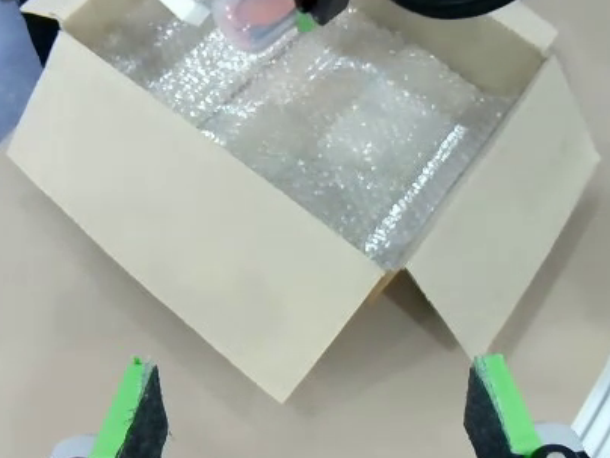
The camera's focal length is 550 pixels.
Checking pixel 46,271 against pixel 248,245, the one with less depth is pixel 248,245.
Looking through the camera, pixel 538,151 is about 423mm away.
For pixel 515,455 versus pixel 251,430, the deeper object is pixel 251,430.
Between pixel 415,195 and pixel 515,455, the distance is 390mm.
